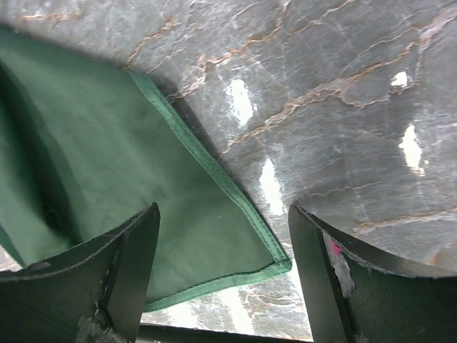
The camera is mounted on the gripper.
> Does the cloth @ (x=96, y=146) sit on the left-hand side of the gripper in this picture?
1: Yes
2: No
1
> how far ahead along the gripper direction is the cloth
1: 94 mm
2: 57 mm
2
